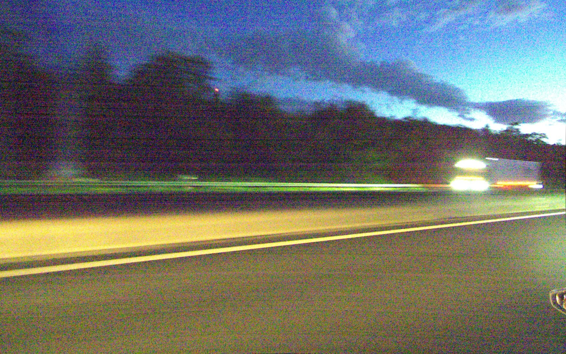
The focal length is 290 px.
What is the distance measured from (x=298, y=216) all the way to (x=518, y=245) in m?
5.27

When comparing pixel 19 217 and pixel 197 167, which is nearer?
pixel 19 217

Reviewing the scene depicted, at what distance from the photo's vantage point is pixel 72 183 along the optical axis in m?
20.4

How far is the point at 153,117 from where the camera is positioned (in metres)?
29.5

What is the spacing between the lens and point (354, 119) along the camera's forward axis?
1715 inches

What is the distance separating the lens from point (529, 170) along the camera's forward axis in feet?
136

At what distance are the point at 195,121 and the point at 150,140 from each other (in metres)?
4.71

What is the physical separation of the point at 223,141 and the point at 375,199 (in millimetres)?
22925

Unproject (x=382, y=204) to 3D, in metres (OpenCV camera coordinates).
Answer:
(3.33, 0.83, 9.92)

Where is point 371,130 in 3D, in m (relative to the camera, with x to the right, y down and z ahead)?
(12.14, -6.60, 40.71)

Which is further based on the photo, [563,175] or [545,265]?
[563,175]

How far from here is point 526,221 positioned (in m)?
10.7

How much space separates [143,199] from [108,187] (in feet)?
59.1

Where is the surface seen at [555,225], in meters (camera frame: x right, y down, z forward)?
(9.35, 1.53, 10.03)

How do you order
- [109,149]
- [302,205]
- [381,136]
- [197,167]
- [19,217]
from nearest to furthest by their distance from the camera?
1. [19,217]
2. [302,205]
3. [109,149]
4. [197,167]
5. [381,136]

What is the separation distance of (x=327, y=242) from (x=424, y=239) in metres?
2.60

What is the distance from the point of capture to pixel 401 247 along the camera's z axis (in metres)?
6.29

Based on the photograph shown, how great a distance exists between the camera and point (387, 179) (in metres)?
42.7

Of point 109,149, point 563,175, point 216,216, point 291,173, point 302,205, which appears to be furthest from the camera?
point 563,175

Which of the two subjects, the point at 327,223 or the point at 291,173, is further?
the point at 291,173

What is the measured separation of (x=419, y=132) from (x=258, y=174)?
28760mm

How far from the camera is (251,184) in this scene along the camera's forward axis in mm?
26946

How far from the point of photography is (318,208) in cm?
858
